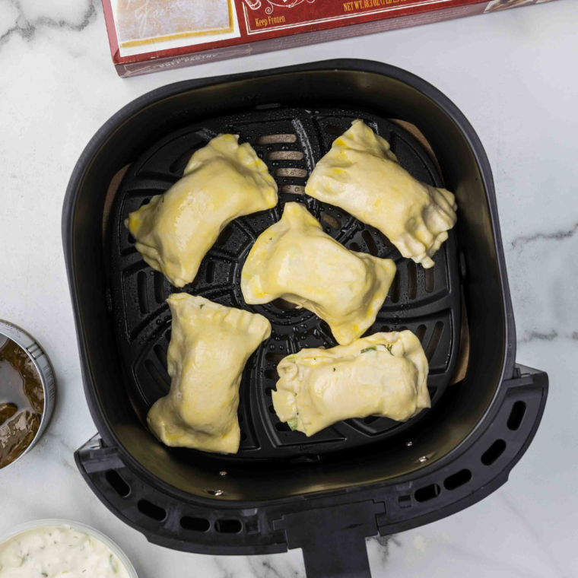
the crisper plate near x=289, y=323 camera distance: 500mm
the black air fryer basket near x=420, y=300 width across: 253mm
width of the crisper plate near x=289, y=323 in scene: 230mm
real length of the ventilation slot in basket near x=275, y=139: 26mm
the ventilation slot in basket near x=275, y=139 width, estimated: 6mm
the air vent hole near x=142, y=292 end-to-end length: 27mm
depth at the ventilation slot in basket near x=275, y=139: 497mm
